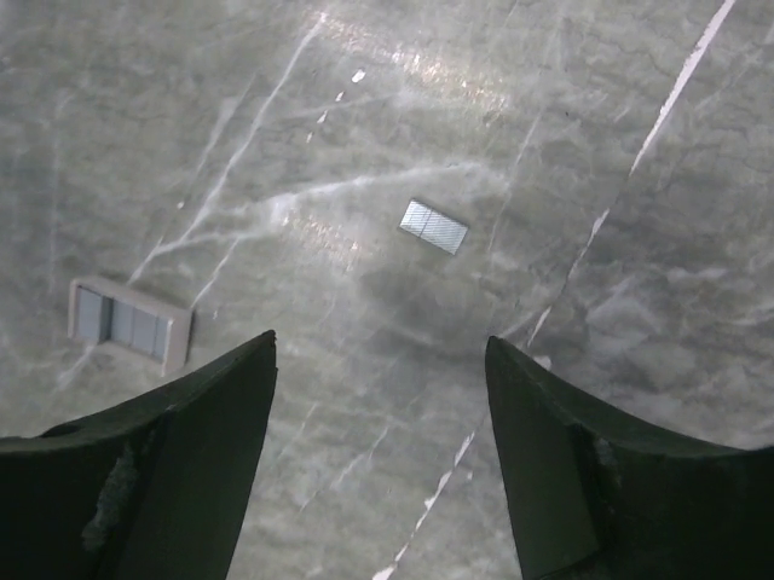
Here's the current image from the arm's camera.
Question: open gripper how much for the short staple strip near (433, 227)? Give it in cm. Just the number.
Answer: 1.2

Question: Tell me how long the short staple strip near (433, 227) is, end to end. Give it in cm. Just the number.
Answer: 2.4

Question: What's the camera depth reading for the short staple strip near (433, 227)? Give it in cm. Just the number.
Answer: 18.1

